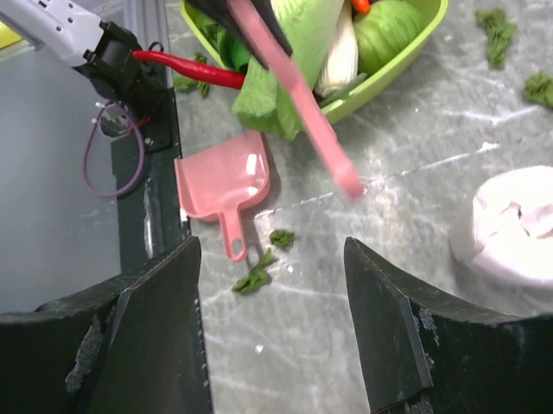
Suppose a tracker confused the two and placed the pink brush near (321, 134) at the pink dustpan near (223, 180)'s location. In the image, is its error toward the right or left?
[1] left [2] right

[1] left

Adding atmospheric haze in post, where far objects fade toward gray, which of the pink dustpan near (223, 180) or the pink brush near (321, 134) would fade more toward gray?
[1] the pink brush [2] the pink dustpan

[2] the pink dustpan

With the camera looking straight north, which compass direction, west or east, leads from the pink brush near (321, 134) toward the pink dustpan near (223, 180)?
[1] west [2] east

[1] west

